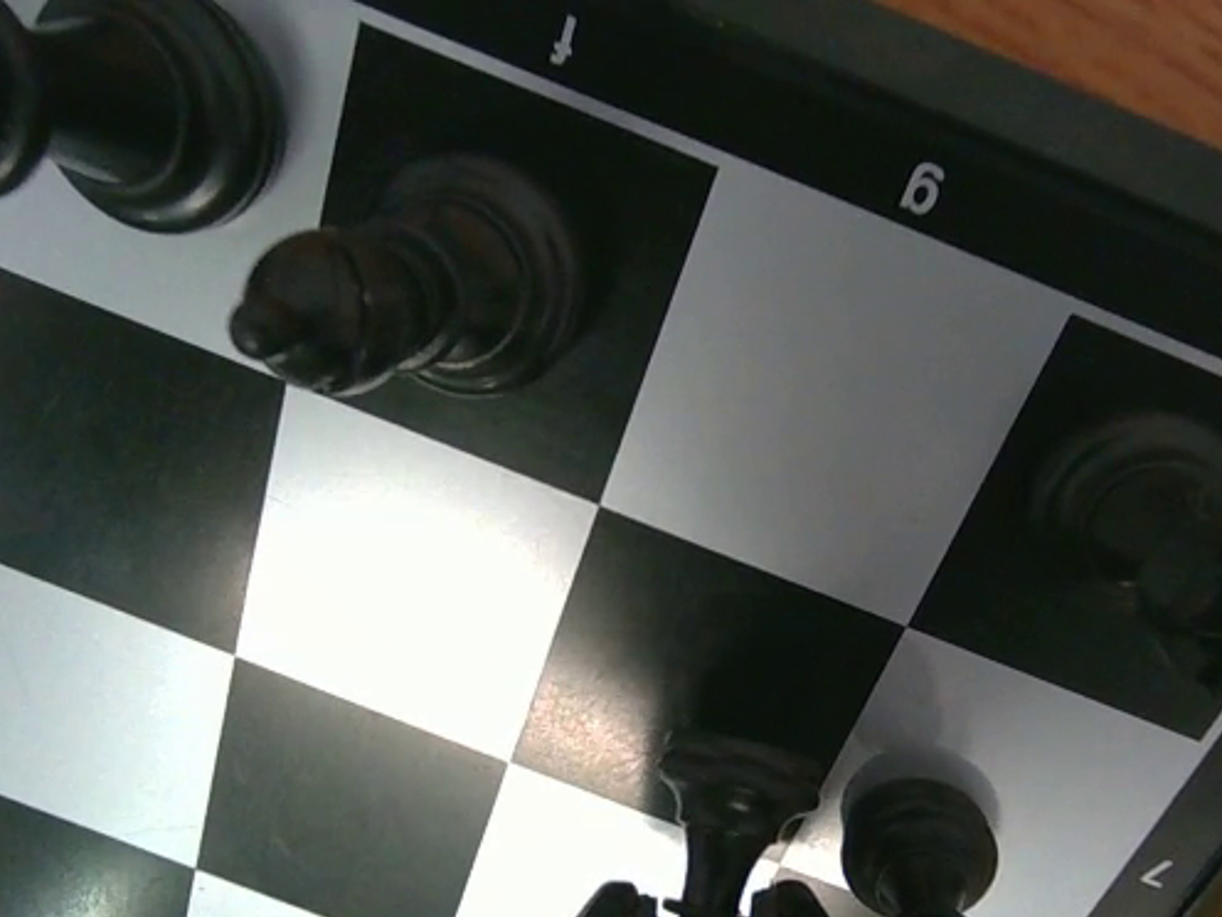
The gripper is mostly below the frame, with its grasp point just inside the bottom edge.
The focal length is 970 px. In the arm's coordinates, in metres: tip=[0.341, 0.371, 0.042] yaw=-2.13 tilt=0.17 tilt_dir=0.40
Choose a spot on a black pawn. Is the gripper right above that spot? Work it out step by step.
Black pawn: pixel (732, 827)
Going straight down, the gripper lands at: (713, 915)
Error right in the picture ≈ 0.002 m
Error up in the picture ≈ 0.012 m
Picture right, in the arm's axes = (cos(yaw), sin(yaw)) = (cos(-2.13), sin(-2.13)) = (-0.531, -0.848)
Picture up, in the arm's axes = (-sin(yaw), cos(yaw)) = (0.848, -0.531)
Move = error right × picture right + error up × picture up = 0.002 × (-0.531, -0.848) + 0.012 × (0.848, -0.531) = (0.009, -0.008) m
New position = tip + move = (0.341, 0.371) + (0.009, -0.008) = (0.350, 0.363) m
Distance to move = √(0.009² + (-0.008)²) = 0.012 m
Lined up (within 0.02 m)? 0.012 < 0.02, so yes
